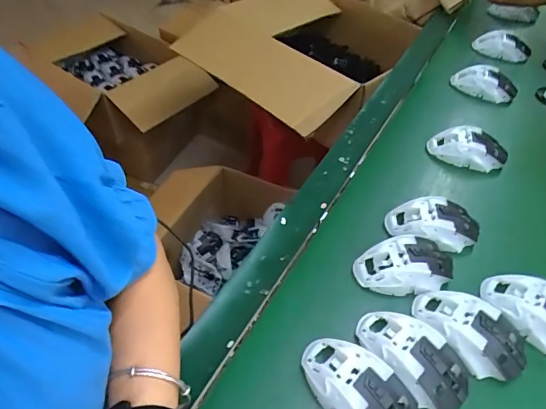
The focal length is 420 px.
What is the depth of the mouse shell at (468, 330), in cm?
44.0
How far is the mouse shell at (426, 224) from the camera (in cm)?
54.1
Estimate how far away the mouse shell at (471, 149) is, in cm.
65.4
